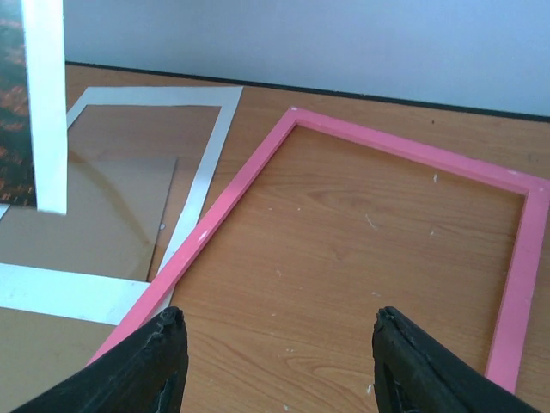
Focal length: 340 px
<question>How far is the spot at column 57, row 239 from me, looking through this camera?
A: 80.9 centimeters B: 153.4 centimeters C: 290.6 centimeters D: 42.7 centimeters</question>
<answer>D</answer>
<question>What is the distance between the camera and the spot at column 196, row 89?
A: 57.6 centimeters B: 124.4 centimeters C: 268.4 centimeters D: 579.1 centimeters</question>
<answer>A</answer>
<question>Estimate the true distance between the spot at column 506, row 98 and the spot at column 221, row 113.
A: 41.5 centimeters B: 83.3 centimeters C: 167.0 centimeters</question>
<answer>A</answer>
